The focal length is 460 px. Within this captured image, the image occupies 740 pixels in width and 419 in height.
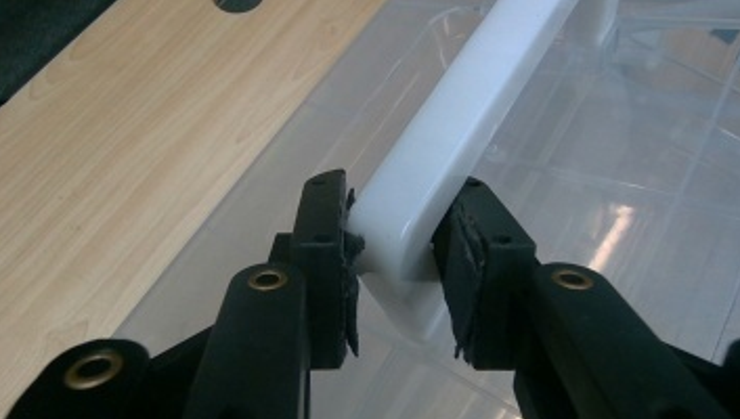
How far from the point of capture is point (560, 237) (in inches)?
13.93

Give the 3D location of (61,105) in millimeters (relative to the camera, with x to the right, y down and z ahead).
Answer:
(-257, -87, 372)

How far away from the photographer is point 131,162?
358 mm

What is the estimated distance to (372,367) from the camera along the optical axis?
0.316m

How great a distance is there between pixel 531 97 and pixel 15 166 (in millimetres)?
426

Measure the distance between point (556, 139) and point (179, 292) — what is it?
1.056ft

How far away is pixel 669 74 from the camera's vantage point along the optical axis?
0.403m

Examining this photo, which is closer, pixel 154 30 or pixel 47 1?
pixel 154 30

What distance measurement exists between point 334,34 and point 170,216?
21.4 cm

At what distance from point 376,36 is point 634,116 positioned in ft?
0.761

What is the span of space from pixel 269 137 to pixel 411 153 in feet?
0.939

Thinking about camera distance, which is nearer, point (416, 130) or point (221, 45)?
point (416, 130)

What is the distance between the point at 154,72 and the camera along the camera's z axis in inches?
15.26

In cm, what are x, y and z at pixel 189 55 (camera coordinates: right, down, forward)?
(-15.8, -13.5, 39.6)

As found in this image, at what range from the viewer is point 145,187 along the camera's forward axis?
0.352m

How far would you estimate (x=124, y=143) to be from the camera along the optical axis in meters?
0.364

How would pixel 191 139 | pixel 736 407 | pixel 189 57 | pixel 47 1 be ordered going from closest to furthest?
pixel 736 407 < pixel 191 139 < pixel 189 57 < pixel 47 1

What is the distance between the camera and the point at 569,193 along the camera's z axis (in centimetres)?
36.6

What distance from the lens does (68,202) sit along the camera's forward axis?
0.344m

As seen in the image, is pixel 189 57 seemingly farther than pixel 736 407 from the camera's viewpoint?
Yes

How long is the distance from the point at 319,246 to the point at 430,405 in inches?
10.41

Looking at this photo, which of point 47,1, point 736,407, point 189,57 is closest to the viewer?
point 736,407

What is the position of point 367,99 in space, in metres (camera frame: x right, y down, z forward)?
(-0.002, -0.094, 0.390)
